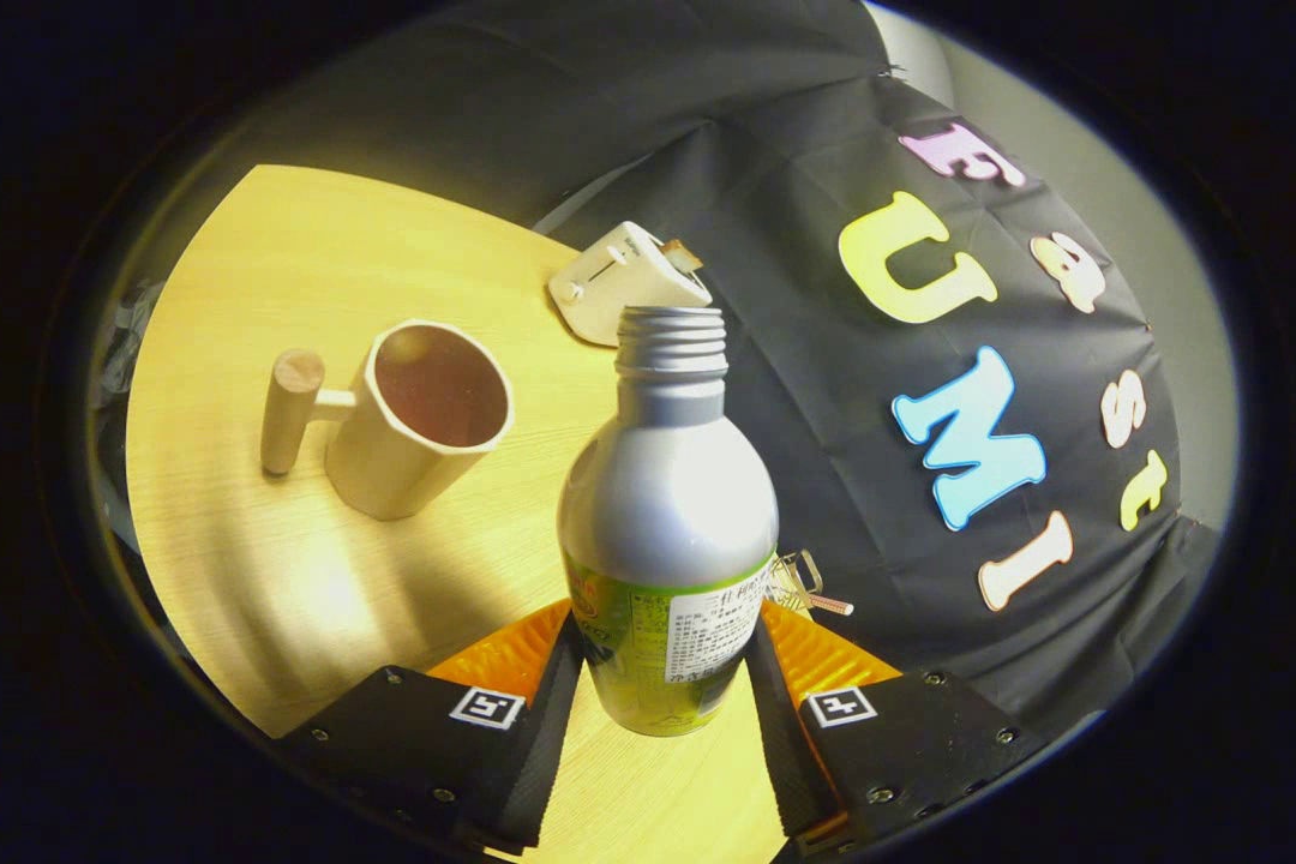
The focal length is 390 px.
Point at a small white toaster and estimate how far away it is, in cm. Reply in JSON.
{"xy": [625, 282], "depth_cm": 44.0}
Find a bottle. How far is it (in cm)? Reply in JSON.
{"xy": [667, 529], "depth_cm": 8.3}
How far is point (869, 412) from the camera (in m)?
0.68
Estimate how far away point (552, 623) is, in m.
0.12
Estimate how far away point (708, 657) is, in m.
0.10
